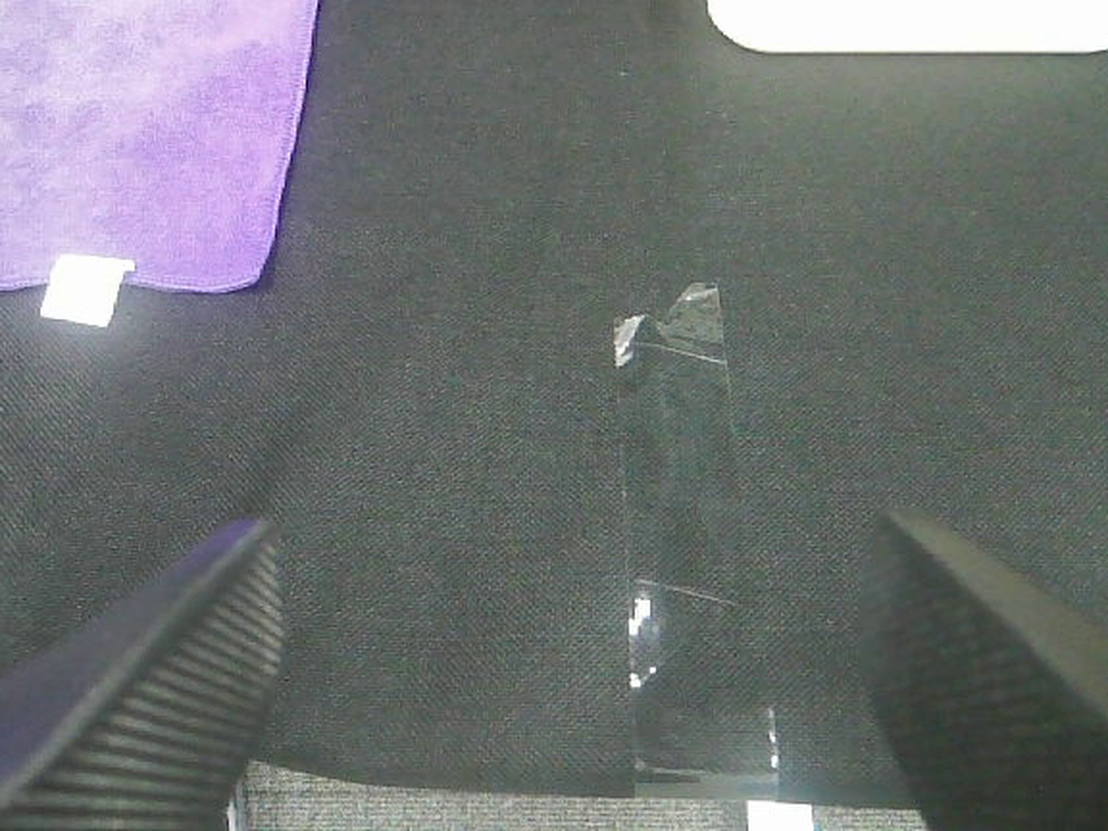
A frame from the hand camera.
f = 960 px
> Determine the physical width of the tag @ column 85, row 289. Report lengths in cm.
2.8 centimeters
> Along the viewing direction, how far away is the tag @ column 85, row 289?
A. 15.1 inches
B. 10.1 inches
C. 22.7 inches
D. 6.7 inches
A
